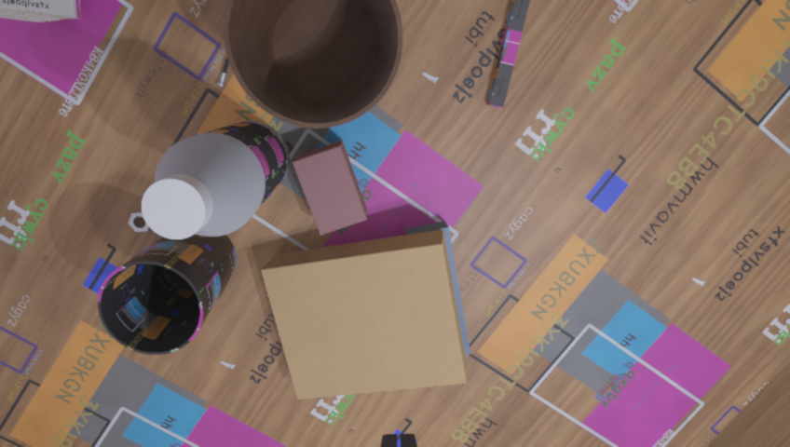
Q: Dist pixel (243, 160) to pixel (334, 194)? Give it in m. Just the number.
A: 0.11
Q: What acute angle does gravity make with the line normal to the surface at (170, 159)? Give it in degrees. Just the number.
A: 65
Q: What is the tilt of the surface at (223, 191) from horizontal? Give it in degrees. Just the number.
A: 65
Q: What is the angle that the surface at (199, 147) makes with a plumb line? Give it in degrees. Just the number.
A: 25
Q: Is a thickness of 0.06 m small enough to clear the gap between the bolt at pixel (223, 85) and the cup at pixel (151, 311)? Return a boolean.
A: true
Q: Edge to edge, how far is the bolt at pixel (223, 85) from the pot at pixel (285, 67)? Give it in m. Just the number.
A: 0.03
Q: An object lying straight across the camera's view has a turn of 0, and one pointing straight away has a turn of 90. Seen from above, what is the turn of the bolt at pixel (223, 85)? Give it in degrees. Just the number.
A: 70
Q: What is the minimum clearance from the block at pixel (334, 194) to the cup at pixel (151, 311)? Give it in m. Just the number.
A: 0.08
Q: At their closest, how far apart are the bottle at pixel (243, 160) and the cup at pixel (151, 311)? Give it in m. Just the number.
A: 0.04
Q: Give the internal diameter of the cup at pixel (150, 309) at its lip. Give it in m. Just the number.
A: 0.06
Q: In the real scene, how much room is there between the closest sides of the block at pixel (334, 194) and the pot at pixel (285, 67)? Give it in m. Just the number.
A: 0.02
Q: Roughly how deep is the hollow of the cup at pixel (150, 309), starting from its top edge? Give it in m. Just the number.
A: 0.10
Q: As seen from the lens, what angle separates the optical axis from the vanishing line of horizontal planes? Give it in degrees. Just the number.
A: 74
